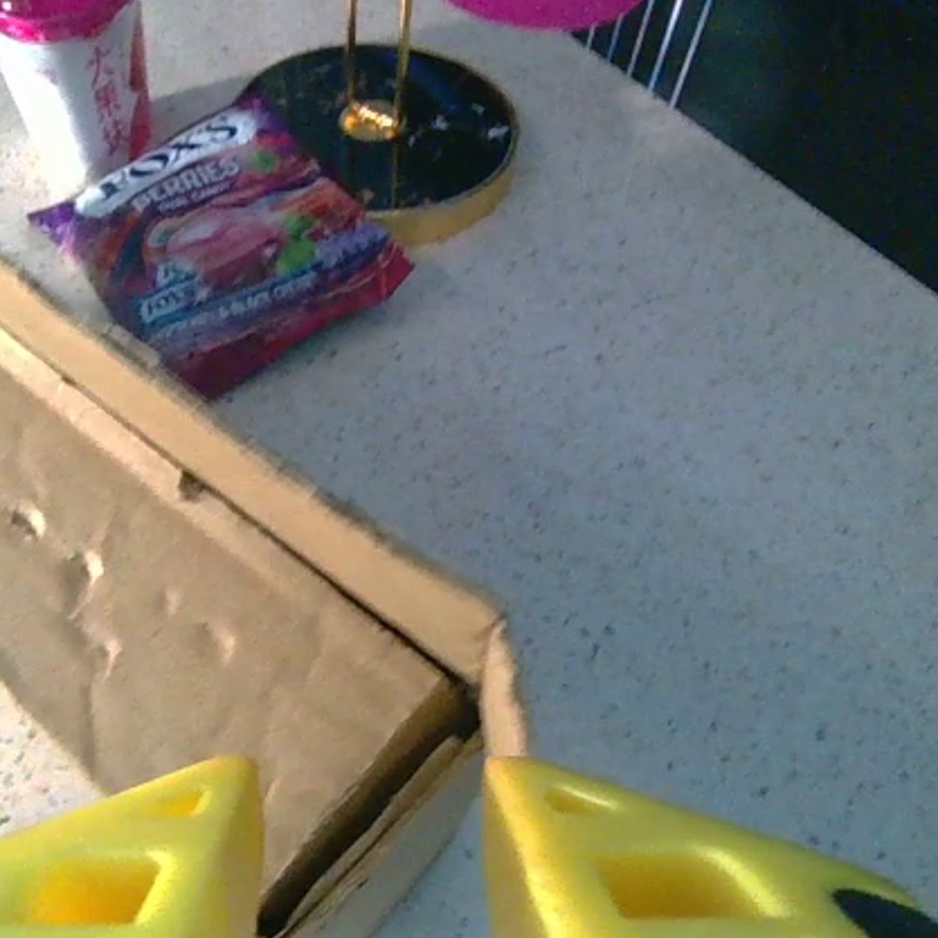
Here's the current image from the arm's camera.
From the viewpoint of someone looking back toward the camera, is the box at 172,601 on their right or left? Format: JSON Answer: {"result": "right"}
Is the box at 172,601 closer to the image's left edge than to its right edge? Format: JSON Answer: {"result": "yes"}
